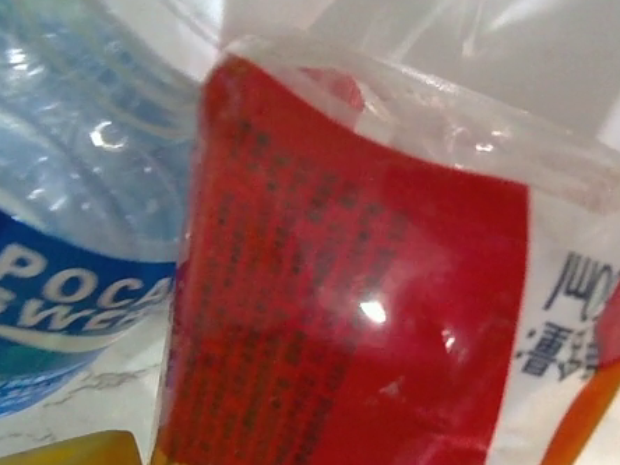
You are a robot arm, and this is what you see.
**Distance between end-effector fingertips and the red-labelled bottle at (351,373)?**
43 mm.

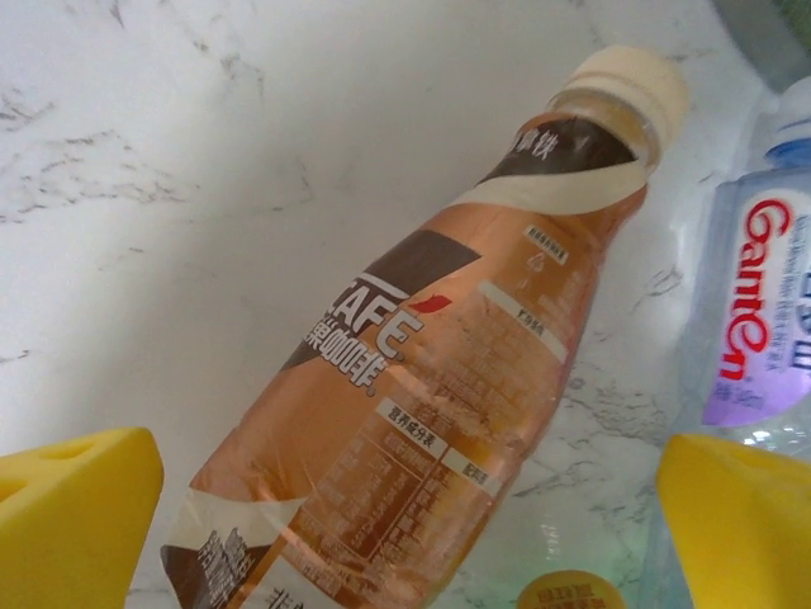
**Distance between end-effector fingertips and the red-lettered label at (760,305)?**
102 mm.

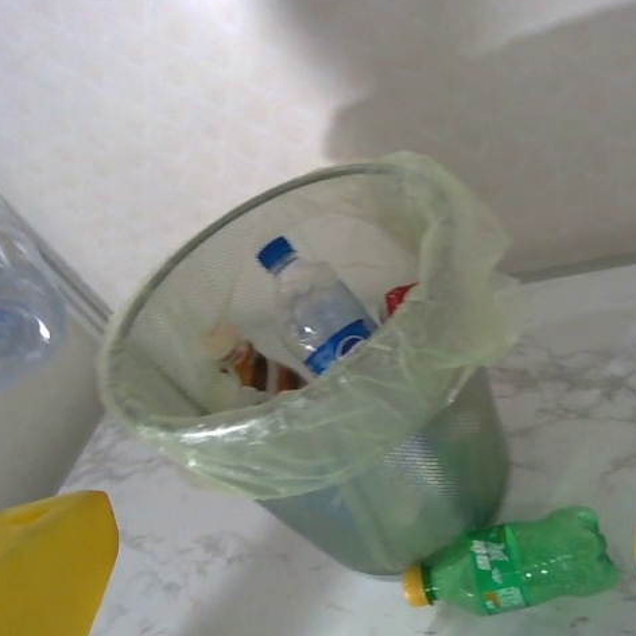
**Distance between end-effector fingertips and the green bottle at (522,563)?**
345 mm.

